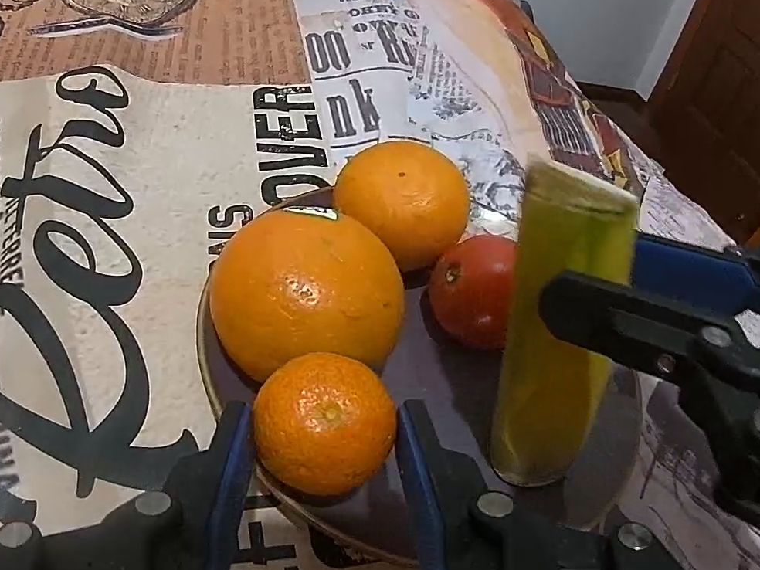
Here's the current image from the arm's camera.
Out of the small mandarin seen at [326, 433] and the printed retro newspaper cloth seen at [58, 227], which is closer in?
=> The small mandarin is closest.
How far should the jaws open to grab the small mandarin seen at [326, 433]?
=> My estimate is 3.6 cm.
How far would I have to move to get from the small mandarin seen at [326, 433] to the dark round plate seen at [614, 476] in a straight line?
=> The distance is about 12.8 cm.
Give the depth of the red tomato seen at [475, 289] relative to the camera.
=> The depth is 18.1 cm.
